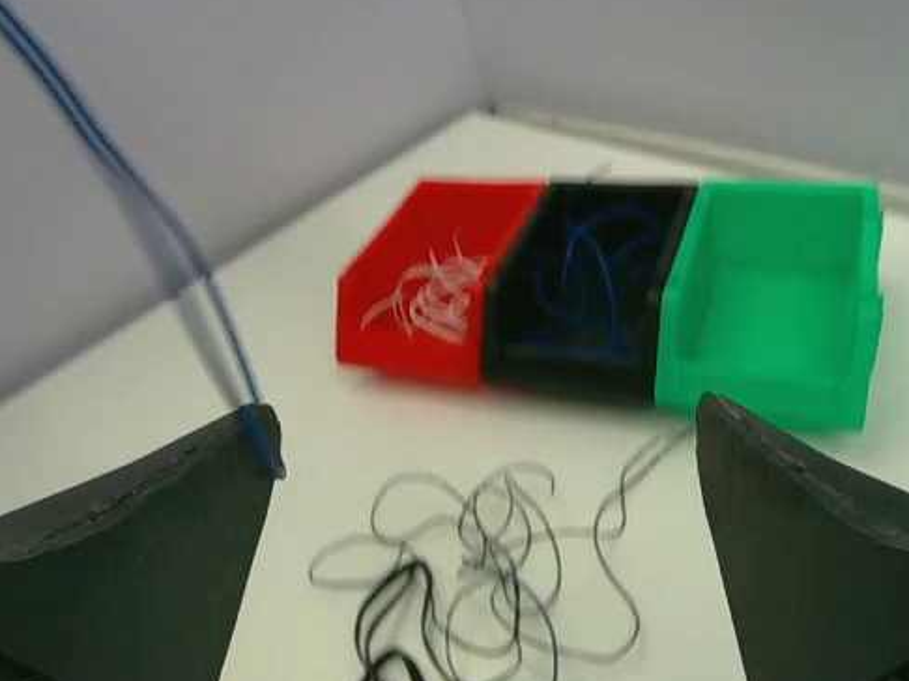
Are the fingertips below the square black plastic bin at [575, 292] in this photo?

yes

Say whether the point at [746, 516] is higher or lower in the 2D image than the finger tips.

lower

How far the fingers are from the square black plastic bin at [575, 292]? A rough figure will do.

0.43 metres

